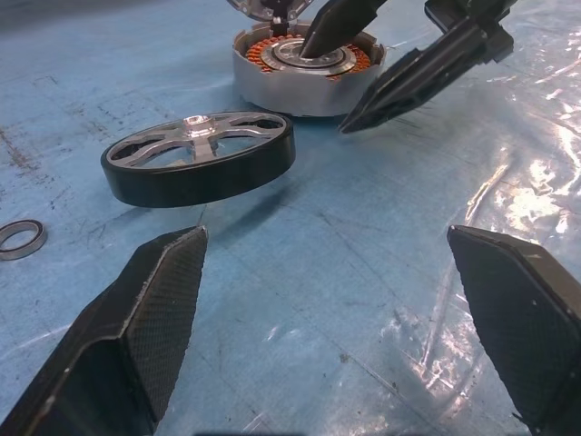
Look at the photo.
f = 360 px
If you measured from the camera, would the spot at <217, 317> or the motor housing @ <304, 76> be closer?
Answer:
spot at <217, 317>
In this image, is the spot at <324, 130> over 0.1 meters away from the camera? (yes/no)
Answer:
yes
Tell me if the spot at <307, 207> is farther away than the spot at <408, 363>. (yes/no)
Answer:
yes
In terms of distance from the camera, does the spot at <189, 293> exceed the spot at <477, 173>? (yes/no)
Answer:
no
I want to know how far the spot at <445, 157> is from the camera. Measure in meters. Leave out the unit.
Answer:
0.194
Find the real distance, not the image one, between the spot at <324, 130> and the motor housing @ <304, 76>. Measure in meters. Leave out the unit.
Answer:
0.033
